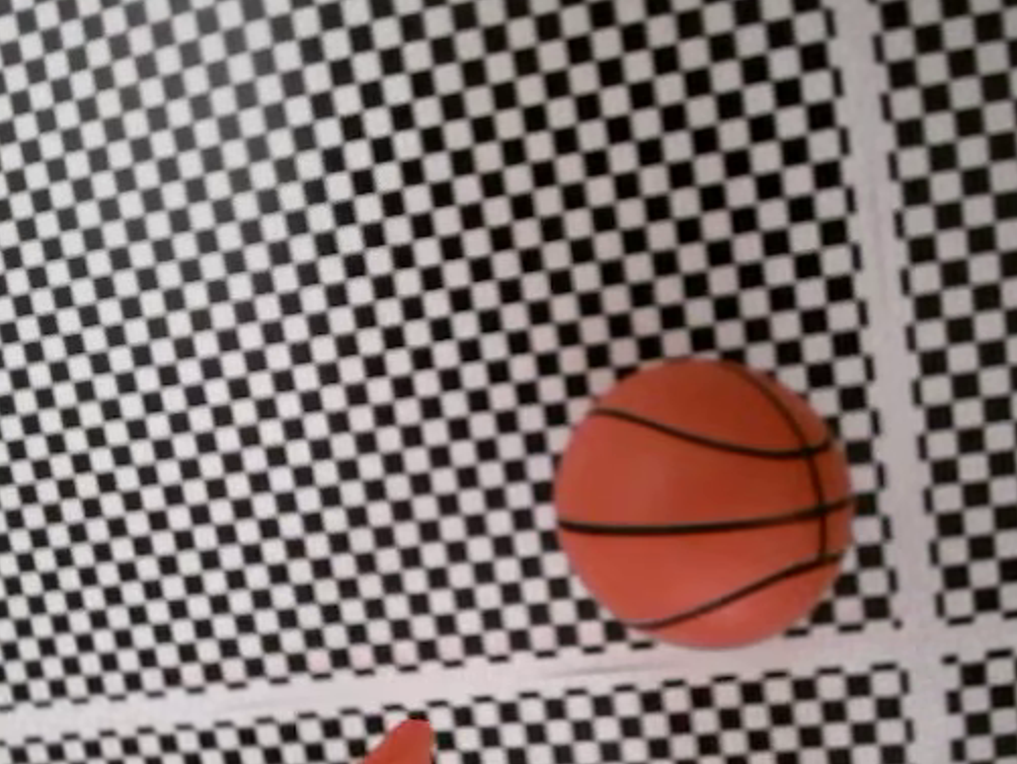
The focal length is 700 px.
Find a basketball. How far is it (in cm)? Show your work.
Position in the image: (701, 499)
Endpoints: (556, 503), (851, 503)
Span in pixels = 851 − 556 = 295 px
Actual span ≈ 5.8 cm
Distance = focal length × actual span / span in pixels = 700 × 5.8 / 295 = 13.8 cm
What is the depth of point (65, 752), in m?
0.234
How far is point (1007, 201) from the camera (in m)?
0.172
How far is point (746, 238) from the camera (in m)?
0.181
